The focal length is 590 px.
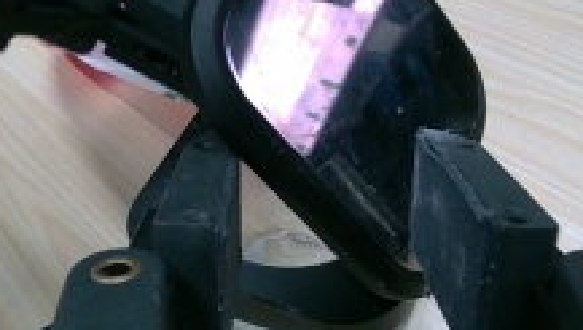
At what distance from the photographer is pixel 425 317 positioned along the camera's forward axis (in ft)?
0.70

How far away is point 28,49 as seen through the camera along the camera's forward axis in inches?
13.60

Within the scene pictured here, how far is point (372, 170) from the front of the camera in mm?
113

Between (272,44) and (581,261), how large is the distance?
6.2 cm

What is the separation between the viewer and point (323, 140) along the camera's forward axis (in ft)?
0.34

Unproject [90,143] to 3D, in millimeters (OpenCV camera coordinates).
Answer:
(-100, -11, 287)

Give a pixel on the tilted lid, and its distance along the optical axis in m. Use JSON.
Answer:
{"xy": [342, 60], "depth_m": 0.117}

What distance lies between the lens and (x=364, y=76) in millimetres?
120

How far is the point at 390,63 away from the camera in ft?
0.42

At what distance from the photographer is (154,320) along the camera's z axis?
6.1 centimetres

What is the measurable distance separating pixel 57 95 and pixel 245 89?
0.825 feet

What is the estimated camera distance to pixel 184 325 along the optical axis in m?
0.07

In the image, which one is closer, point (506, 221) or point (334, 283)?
point (506, 221)

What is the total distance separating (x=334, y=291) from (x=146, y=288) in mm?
76

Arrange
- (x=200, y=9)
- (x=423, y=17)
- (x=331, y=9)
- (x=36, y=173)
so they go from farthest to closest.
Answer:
(x=36, y=173) > (x=423, y=17) > (x=331, y=9) > (x=200, y=9)

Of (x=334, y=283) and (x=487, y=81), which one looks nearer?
(x=334, y=283)

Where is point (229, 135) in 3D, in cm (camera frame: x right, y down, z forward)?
(-1.0, -0.5, 9.5)

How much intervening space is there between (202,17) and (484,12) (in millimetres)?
276
